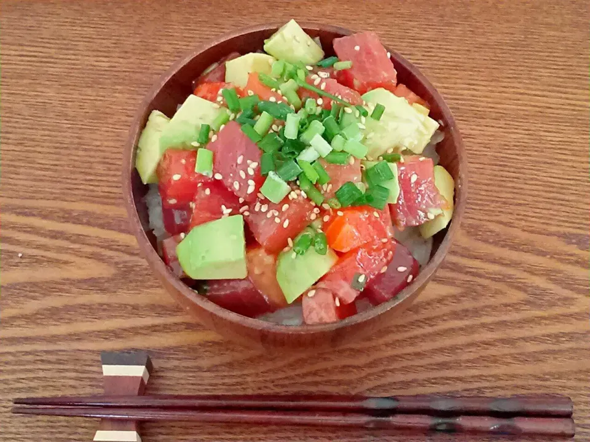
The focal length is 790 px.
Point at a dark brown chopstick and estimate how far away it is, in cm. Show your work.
Pixel: (336, 403)
Edge pixels: (18, 399), (573, 407)
Apparent span = sqrt((573 - 18)^2 + (407 - 399)^2) = 555 px
True span: about 22.2 cm
Distance from the camera = focal length * true span / apparent span = 790 * 22.2 / 555 = 31.6 cm
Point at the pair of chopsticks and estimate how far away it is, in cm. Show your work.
Pixel: (330, 412)
Edge pixels: (16, 403), (571, 420)
Apparent span = sqrt((571 - 16)^2 + (420 - 403)^2) = 555 px
True span: about 22.2 cm
Distance from the camera = focal length * true span / apparent span = 790 * 22.2 / 555 = 31.6 cm
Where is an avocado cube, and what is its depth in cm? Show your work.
Pixel: (215, 250)
Edge pixels: (180, 266), (243, 237)
Apparent span = sqrt((243 - 180)^2 + (266 - 237)^2) = 69 px
True span: about 2.6 cm
Distance from the camera = focal length * true span / apparent span = 790 * 2.6 / 69 = 29.8 cm
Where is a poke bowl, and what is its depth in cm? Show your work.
Pixel: (294, 185)
Edge pixels: (122, 180), (464, 189)
Apparent span = sqrt((464 - 122)^2 + (189 - 180)^2) = 342 px
True span: about 13.2 cm
Distance from the camera = focal length * true span / apparent span = 790 * 13.2 / 342 = 30.5 cm
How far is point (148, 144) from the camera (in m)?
0.31
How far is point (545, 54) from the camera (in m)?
0.40
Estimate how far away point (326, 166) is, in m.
0.30
